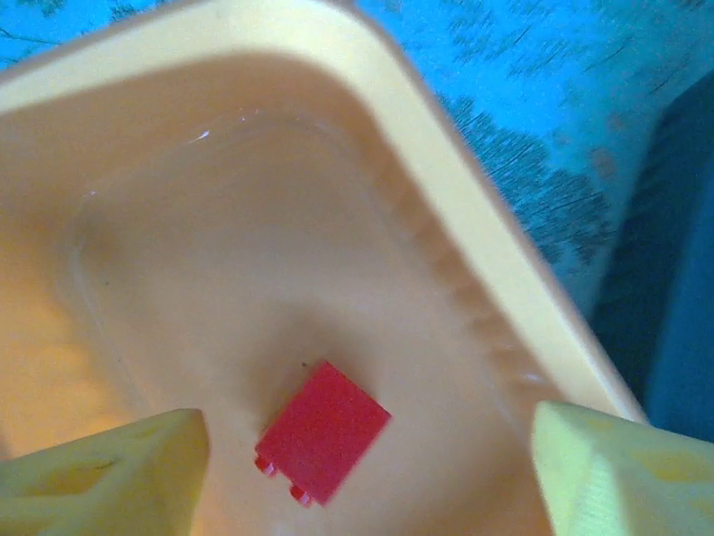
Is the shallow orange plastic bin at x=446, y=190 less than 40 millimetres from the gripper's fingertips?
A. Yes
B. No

B

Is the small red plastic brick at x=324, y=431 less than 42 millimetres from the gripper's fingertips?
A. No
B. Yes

A

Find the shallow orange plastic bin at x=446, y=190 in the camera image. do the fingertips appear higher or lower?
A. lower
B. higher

A

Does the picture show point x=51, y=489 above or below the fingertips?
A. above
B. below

B

